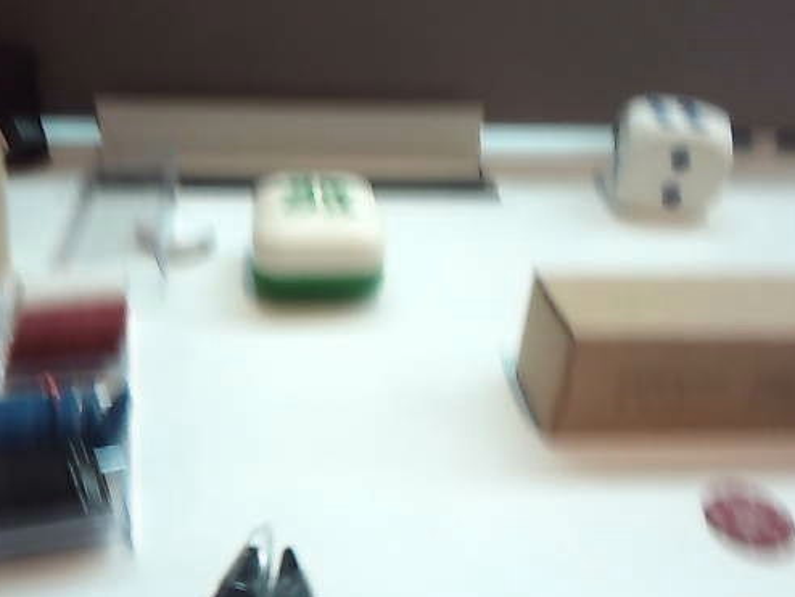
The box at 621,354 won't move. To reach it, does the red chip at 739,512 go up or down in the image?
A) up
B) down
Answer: A)
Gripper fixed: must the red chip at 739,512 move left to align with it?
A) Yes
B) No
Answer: A)
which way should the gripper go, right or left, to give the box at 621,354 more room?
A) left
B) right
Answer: A)
